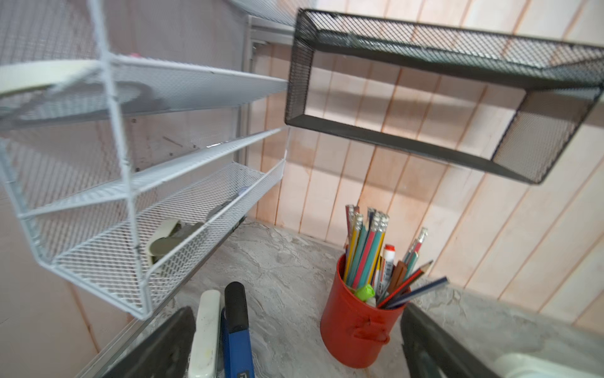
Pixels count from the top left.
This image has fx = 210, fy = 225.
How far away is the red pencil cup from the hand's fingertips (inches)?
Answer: 7.5 inches
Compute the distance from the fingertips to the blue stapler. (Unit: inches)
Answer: 7.8 inches
